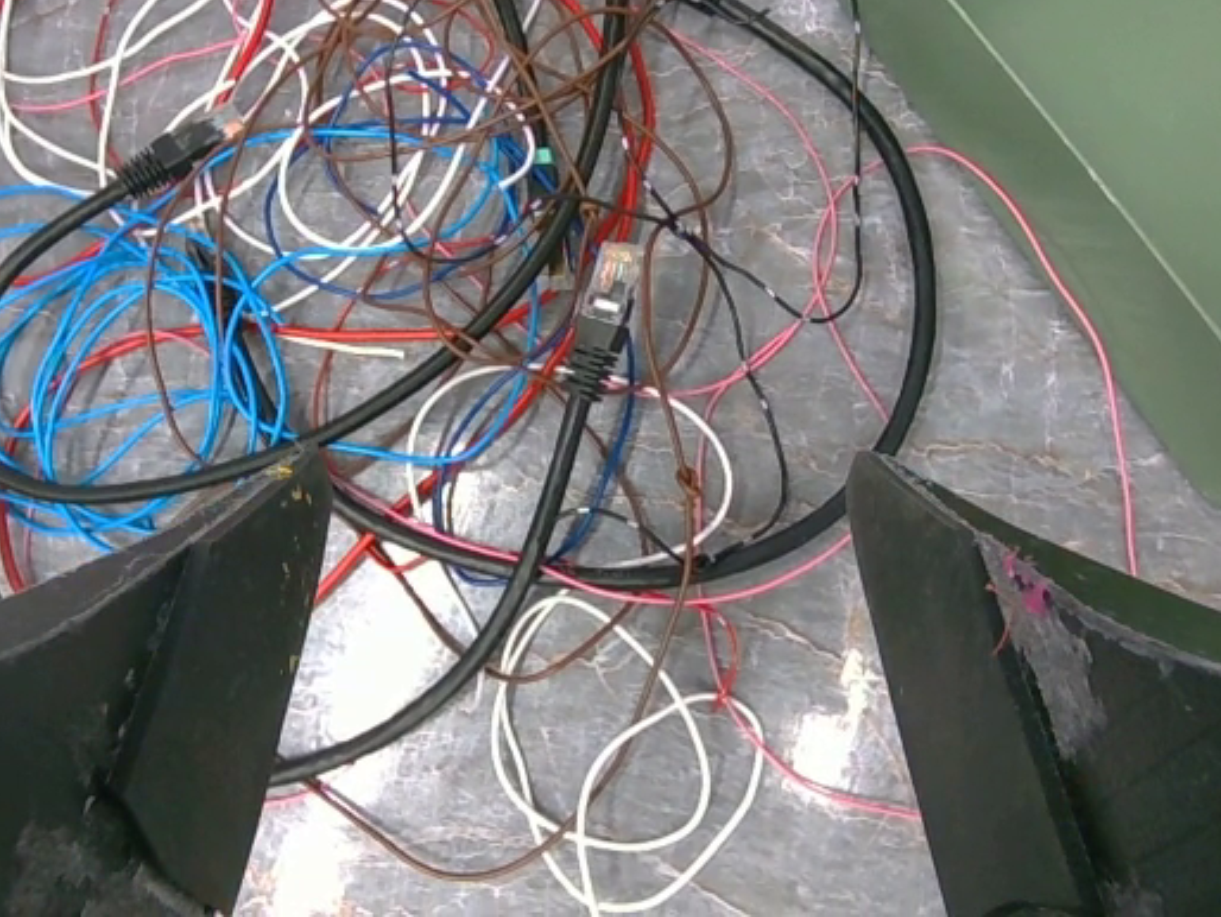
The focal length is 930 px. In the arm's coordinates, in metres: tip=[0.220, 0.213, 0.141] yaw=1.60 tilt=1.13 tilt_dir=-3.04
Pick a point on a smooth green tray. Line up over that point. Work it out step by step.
Smooth green tray: at (1112, 1)
Going straight down, the gripper lands at: (655, 532)
Offset right in the image ≈ 0.148 m
Offset up in the image ≈ 0.161 m
Image right, in the arm's axes = (cos(yaw), sin(yaw)) = (cos(1.60), sin(1.60)) = (-0.029, 1.000)
Image up, in the arm's axes = (-sin(yaw), cos(yaw)) = (-1.000, -0.029)
Move = offset right × image right + offset up × image up = 0.148 × (-0.029, 1.000) + 0.161 × (-1.000, -0.029) = (-0.165, 0.143) m
New position = tip + move = (0.220, 0.213) + (-0.165, 0.143) = (0.055, 0.356) m
Length of the move = √((-0.165)² + 0.143²) = 0.218 m
Lined up before moving (within 0.02 m)? 0.218 ≥ 0.02, so no
